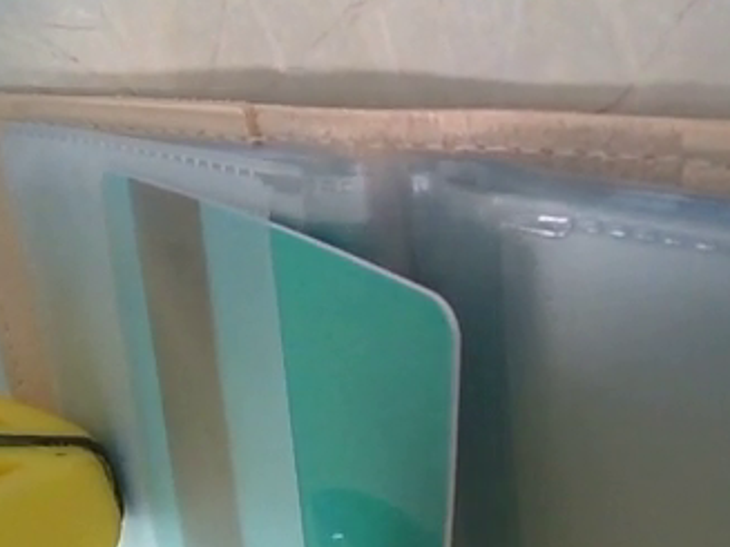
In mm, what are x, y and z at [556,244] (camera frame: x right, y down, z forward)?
(17, -2, 77)

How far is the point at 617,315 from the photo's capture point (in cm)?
7.4

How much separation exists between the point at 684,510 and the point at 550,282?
0.024 m

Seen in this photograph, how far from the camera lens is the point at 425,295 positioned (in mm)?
79

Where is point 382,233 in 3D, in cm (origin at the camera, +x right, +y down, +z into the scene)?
(0.2, -0.4, 8.6)

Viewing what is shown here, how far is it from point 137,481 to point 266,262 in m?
0.050

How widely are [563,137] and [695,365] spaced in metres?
0.022

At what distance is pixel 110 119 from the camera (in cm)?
10.7

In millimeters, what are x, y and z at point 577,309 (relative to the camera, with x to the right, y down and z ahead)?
(19, 3, 76)

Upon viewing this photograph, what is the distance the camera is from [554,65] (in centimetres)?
7.3

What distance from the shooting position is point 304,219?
89 millimetres

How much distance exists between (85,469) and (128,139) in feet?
0.148

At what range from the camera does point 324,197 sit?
0.089m

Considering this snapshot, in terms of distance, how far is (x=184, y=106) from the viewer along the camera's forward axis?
0.100 m

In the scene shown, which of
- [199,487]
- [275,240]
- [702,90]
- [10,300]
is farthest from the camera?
[10,300]

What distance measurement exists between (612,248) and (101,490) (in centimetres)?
8.1

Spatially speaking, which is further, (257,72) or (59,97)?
(59,97)

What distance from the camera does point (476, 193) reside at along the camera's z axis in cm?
8.0

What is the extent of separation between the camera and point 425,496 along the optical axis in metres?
0.084

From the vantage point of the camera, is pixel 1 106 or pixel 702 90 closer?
pixel 702 90

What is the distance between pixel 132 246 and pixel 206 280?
14 mm

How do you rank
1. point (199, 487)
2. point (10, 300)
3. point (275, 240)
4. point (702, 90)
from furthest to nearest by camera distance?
point (10, 300)
point (199, 487)
point (275, 240)
point (702, 90)

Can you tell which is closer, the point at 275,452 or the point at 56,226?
the point at 275,452
